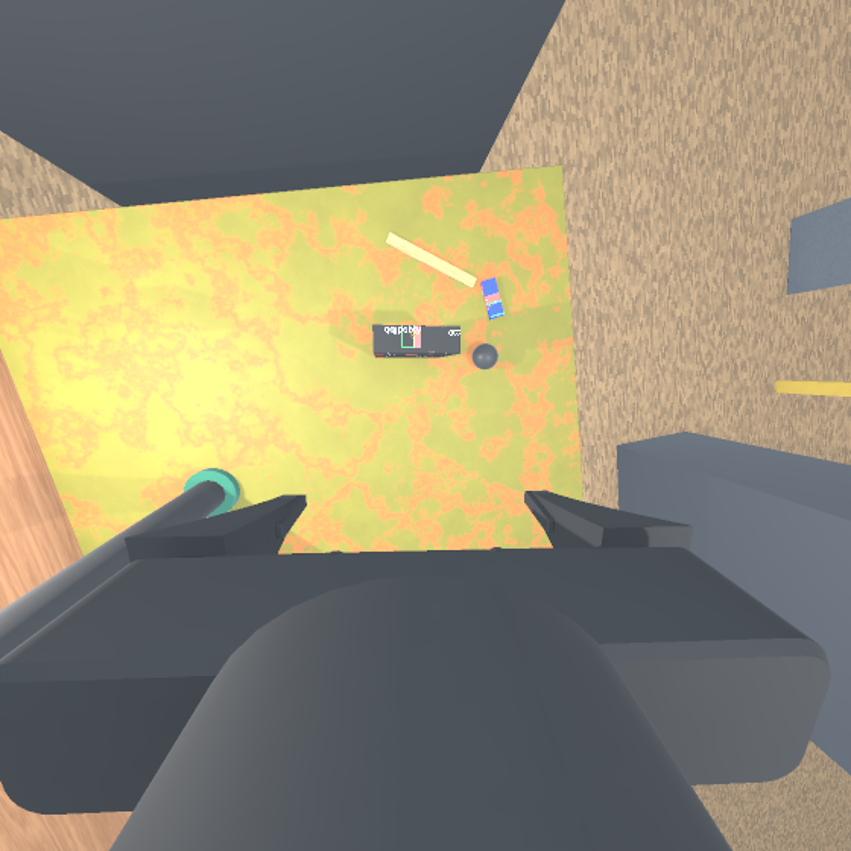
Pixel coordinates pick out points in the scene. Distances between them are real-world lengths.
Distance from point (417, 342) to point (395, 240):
26.2 centimeters
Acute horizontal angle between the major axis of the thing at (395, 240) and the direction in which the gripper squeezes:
24 deg
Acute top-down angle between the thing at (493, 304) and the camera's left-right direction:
72 deg
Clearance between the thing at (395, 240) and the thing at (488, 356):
10.5 centimeters
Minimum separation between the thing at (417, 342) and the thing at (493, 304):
10.9 centimeters
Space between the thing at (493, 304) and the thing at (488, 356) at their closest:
4.9 centimeters
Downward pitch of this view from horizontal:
77 deg
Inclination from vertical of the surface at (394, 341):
90 deg
